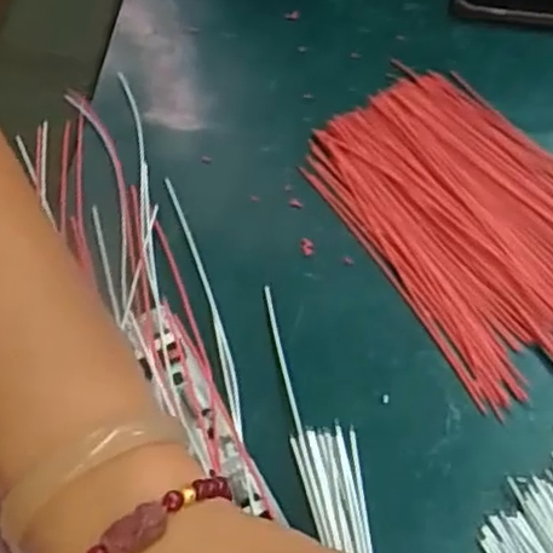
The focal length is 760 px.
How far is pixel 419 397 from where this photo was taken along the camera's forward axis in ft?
0.964

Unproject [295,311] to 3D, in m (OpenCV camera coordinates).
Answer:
(0.008, 0.015, 0.321)

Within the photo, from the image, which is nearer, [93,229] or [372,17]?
[93,229]

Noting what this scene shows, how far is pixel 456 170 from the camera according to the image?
342 millimetres

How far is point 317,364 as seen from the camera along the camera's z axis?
30.5 centimetres

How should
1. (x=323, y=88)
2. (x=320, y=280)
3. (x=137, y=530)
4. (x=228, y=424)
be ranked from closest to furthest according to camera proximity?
(x=137, y=530)
(x=228, y=424)
(x=320, y=280)
(x=323, y=88)

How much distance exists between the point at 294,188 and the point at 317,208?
0.016 meters

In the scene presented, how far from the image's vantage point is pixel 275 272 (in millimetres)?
331

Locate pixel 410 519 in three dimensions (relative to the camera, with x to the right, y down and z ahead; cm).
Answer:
(4.8, 8.7, 27.1)

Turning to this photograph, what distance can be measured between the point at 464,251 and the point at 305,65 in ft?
0.454

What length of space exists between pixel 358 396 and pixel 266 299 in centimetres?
5.9

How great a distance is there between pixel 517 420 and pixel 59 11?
4.779 feet

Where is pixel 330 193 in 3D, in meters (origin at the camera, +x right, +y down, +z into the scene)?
(0.025, -0.038, 0.346)

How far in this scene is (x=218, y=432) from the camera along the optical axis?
0.953 ft

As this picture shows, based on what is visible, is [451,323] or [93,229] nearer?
[451,323]

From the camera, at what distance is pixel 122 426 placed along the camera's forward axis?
23.2 centimetres

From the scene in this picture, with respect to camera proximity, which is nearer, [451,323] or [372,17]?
[451,323]

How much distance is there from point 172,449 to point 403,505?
9.1cm

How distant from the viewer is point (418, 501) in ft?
0.901

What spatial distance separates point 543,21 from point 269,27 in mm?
146

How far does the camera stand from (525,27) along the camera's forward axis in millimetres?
388

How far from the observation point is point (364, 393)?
296 millimetres

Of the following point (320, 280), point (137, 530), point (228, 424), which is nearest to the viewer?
point (137, 530)
